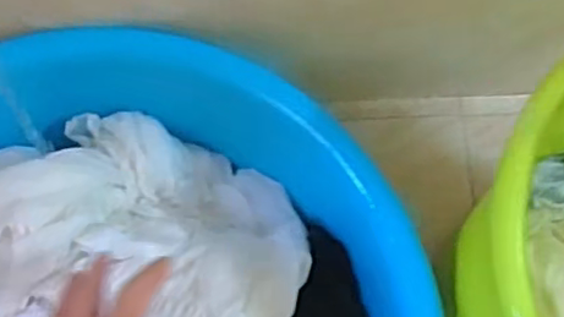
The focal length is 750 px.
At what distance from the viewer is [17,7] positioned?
0.54 meters

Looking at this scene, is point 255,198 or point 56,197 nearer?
point 56,197

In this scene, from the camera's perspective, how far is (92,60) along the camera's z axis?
60.1 centimetres

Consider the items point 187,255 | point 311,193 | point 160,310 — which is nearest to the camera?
point 160,310

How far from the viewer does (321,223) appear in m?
0.63

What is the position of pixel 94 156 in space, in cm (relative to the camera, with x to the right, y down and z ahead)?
(-14.8, -0.2, 58.6)

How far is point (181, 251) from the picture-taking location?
563 millimetres

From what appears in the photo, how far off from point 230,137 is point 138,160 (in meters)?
0.08

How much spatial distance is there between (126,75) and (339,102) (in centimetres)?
21.9

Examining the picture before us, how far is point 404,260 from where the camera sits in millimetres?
538

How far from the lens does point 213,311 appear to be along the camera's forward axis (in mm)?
521

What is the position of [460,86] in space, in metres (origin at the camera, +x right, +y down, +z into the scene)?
(0.165, -0.067, 0.723)

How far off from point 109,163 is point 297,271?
0.565ft

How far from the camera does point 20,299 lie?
20.74 inches

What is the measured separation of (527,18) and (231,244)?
287 millimetres

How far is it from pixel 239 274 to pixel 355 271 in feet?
0.32

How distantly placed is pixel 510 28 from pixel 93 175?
13.74 inches

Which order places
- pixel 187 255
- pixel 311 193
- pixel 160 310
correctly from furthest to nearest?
1. pixel 311 193
2. pixel 187 255
3. pixel 160 310

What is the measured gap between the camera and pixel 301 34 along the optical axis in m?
0.60

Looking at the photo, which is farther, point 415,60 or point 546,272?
point 415,60

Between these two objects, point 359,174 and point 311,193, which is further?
point 311,193

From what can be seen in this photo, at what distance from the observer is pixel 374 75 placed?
70.2cm

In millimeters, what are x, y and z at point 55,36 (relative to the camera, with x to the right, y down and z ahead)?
(-175, -95, 574)
